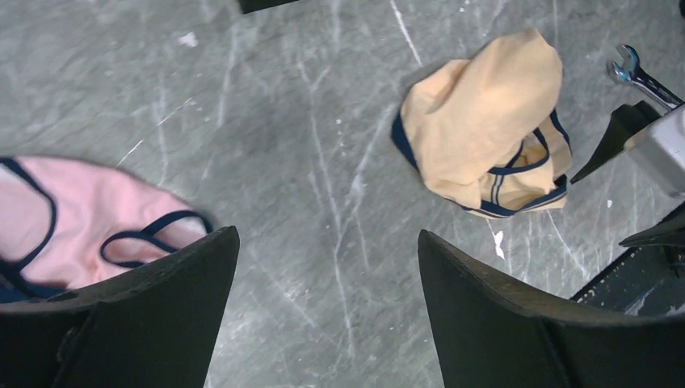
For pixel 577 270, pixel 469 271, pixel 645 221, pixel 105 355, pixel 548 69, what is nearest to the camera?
pixel 105 355

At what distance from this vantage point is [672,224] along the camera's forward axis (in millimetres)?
274

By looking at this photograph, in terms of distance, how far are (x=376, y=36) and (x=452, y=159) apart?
13.3 cm

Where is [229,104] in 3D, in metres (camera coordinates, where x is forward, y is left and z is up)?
(0.285, 0.091, 0.075)

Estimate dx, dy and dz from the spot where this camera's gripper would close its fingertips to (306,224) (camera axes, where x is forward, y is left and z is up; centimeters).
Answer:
(16.4, 2.5, -0.8)

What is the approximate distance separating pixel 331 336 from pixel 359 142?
0.605ft

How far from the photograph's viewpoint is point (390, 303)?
13.67 inches

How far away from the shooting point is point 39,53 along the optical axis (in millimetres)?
242

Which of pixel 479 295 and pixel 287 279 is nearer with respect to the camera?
pixel 479 295

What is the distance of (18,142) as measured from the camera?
0.795 feet

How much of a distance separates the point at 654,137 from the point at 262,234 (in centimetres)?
26.9

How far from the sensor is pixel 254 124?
292mm

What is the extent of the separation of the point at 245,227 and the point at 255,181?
0.040m

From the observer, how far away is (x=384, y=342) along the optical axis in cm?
34.9

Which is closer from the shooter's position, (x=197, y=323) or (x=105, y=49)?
(x=197, y=323)

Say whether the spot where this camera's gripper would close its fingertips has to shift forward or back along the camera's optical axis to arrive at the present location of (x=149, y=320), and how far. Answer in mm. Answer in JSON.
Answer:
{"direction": "back", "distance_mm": 68}

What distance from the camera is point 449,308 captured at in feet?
0.346

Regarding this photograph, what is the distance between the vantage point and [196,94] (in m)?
0.276

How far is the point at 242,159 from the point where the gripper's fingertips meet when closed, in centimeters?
16.8

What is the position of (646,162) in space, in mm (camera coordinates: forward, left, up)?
(190, -168, 19)

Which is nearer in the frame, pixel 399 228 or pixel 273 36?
pixel 273 36

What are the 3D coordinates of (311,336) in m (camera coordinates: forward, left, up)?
(0.323, 0.028, -0.130)

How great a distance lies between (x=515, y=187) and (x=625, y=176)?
0.200m

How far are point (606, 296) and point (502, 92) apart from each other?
330mm

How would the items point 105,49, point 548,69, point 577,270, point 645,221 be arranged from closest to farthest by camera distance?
point 105,49, point 548,69, point 577,270, point 645,221

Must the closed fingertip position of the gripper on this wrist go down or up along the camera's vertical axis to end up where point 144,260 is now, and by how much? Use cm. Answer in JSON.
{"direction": "down", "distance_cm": 3.0}

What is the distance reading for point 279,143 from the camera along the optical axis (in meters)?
0.300
